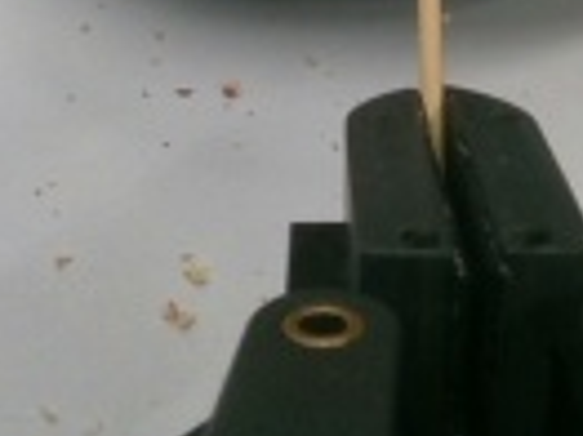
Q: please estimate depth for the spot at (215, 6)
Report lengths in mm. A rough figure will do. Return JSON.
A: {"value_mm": 194}
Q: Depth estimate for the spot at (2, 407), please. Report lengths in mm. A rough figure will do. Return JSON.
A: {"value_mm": 153}
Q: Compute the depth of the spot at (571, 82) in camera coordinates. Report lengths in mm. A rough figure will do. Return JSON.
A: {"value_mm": 187}
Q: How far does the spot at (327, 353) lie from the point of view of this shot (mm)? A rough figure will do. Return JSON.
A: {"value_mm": 71}
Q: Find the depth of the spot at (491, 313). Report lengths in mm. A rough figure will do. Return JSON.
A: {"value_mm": 79}
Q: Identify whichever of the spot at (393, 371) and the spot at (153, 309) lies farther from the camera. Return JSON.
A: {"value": "spot at (153, 309)"}
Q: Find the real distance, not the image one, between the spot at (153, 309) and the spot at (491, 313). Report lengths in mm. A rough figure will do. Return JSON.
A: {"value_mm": 92}
